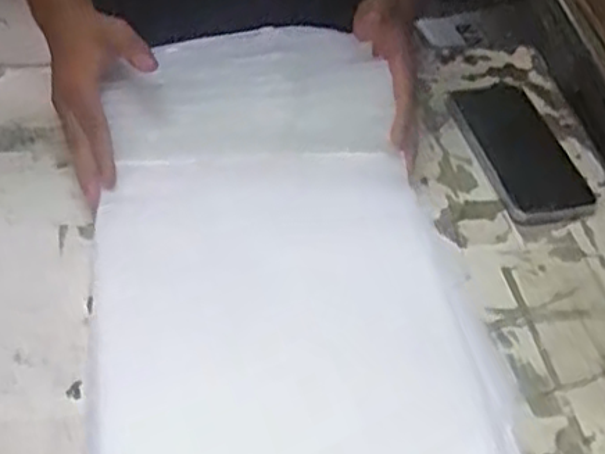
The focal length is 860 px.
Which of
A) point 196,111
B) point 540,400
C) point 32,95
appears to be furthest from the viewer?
point 32,95

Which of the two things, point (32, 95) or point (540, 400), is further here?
point (32, 95)

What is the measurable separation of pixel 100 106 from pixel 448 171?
0.304m

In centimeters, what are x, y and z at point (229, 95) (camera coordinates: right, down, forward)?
(-5.9, -10.7, 69.0)

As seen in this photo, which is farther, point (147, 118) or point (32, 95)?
point (32, 95)

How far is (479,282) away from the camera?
673 millimetres

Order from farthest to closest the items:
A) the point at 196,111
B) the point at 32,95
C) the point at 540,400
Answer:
the point at 32,95, the point at 196,111, the point at 540,400

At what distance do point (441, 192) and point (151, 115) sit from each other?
253 mm

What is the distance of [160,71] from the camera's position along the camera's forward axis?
26.99 inches

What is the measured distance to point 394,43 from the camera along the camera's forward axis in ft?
2.450

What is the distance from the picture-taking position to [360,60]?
2.310 feet

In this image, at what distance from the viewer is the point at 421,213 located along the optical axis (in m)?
0.701

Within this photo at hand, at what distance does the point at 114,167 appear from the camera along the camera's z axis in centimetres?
67.3

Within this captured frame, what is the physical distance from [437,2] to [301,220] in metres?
0.834

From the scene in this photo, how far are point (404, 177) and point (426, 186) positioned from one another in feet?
0.091

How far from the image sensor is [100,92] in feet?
2.254

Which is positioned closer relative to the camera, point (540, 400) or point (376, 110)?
point (540, 400)

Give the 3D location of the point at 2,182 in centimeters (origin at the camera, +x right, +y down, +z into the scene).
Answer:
(-24.2, -3.6, 68.2)

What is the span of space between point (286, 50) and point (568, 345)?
0.327 metres

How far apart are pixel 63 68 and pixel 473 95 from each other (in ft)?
1.254

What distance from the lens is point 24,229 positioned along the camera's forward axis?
26.27 inches

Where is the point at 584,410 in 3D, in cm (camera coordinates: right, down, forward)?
(19.8, 12.8, 61.1)

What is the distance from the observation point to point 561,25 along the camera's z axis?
887 millimetres
